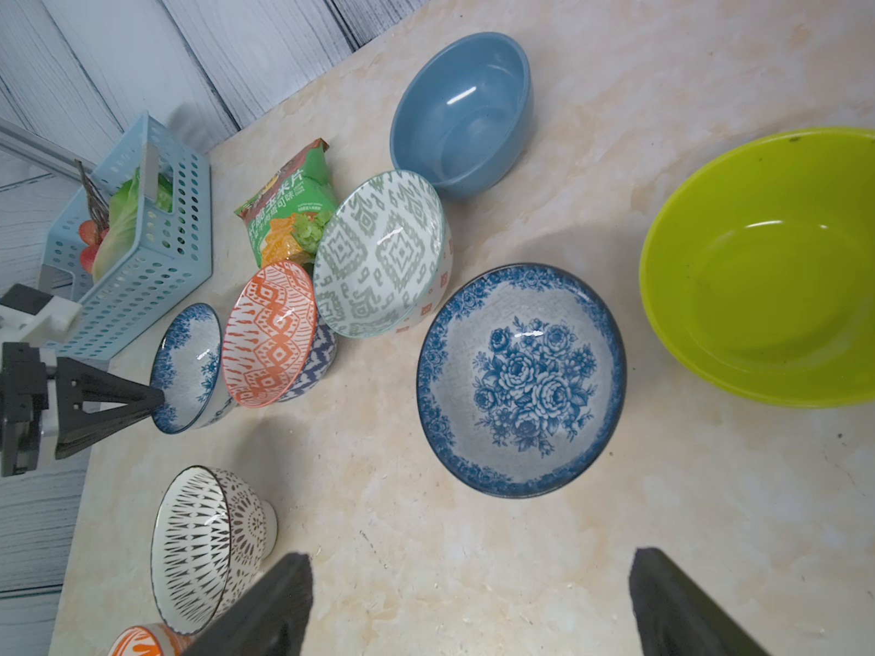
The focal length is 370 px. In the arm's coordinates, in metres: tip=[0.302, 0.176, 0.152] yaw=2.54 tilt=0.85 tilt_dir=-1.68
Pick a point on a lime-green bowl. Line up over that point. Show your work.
Lime-green bowl: pixel (814, 267)
Where the gripper would land: (580, 495)
Offset right in the image: about 0.120 m
Offset up in the image: about 0.105 m
Image right, in the arm's axes = (cos(yaw), sin(yaw)) = (cos(2.54), sin(2.54)) = (-0.824, 0.566)
Image up, in the arm's axes = (-sin(yaw), cos(yaw)) = (-0.566, -0.824)
Move = offset right * image right + offset up * image up = 0.120 * (-0.824, 0.566) + 0.105 * (-0.566, -0.824) = (-0.158, -0.019) m
Target = tip + move = (0.302, 0.176) + (-0.158, -0.019) = (0.144, 0.157) m
Distance to move = sqrt((-0.158)^2 + (-0.019)^2) = 0.159 m
Already lined up (within 0.02 m)? 0.159 >= 0.02, so no
